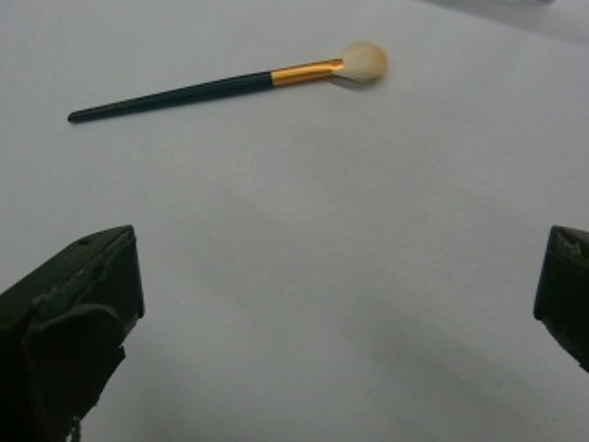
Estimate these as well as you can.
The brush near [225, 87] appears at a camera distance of 20.1 centimetres.
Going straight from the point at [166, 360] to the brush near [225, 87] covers 13.0 centimetres.
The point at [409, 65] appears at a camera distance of 19.5 centimetres.
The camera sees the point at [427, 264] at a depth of 15.4 centimetres.
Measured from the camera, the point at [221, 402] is 14.5 centimetres away.
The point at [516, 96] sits 17.9 centimetres from the camera.
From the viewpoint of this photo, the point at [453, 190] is 16.5 centimetres away.
